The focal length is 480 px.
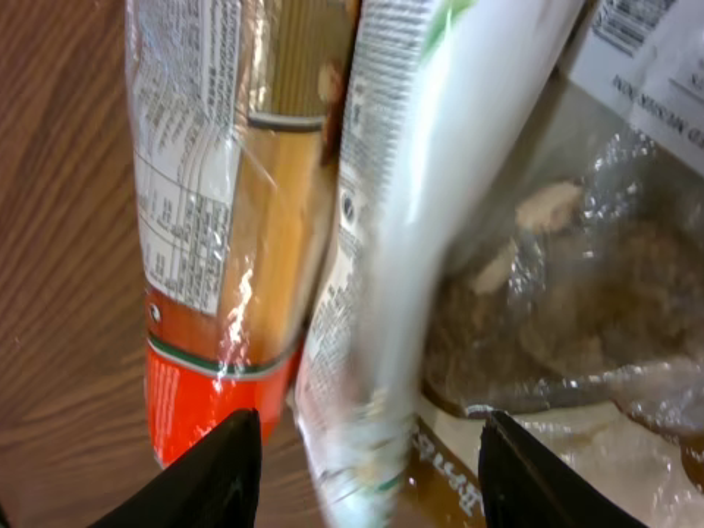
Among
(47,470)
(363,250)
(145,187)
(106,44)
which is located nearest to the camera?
(363,250)

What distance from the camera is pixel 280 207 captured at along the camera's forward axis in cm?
11.7

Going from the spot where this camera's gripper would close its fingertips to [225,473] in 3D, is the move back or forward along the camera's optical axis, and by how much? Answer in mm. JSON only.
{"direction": "back", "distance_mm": 19}

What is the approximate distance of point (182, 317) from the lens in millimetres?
133

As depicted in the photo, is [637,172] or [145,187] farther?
[145,187]

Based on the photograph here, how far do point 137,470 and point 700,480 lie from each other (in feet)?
0.963

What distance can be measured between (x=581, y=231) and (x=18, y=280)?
0.298m

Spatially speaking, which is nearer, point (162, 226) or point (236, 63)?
point (236, 63)

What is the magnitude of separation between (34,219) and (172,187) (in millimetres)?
169

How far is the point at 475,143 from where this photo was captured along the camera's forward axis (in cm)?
9.7

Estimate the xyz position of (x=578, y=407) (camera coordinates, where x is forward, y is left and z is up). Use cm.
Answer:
(12.8, -6.3, -3.9)

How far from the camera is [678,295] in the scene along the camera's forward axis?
109mm

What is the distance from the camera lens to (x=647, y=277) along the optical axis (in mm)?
112

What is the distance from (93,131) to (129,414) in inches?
6.31

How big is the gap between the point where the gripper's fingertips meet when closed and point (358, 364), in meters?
0.031

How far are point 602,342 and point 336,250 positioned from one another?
0.241ft

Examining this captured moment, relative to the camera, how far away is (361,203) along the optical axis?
10.8cm

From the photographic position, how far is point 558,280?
4.82 inches

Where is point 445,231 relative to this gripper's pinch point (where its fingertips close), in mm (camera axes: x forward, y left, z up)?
(11, -17, 42)

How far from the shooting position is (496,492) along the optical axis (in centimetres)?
8.2

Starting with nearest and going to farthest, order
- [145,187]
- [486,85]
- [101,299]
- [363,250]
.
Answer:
[486,85], [363,250], [145,187], [101,299]

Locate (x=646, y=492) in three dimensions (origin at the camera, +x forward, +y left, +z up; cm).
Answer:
(12.6, -8.0, -6.2)

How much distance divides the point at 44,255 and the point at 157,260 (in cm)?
16.8

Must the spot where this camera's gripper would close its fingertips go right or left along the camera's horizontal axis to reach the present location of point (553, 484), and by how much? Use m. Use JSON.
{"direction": "right", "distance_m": 0.024}

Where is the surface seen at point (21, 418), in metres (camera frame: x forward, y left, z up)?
(0.341, 0.232, -0.109)

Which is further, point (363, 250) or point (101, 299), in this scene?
point (101, 299)

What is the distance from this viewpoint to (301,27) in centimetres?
10.2
